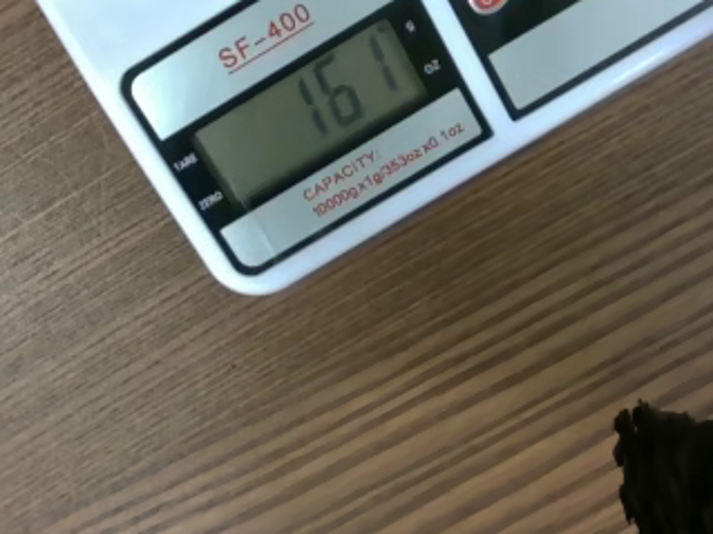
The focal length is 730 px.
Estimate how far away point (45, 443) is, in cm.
19.2
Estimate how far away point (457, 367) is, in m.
0.19
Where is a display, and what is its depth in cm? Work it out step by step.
Position in the image: (334, 99)
Edges: (218, 173), (408, 56)
Apparent span = sqrt((408 - 218)^2 + (173 - 56)^2) = 223 px
True span ≈ 5.0 cm
Distance from the camera = focal length * true span / apparent span = 730 * 5.0 / 223 = 16.4 cm
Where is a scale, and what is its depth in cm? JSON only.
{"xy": [338, 27], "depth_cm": 16.1}
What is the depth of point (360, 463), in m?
0.19
